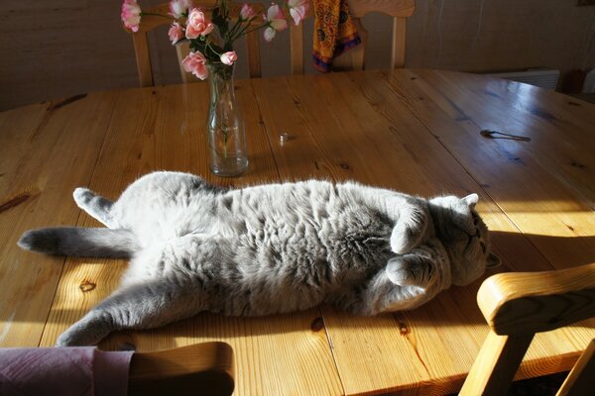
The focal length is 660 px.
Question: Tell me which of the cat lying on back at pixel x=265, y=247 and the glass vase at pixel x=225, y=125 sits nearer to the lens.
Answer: That would be the cat lying on back.

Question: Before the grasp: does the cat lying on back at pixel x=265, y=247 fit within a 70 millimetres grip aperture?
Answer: no

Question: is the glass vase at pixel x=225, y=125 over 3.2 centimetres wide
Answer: yes

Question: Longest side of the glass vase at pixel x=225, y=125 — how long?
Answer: Probably 19.3 centimetres.

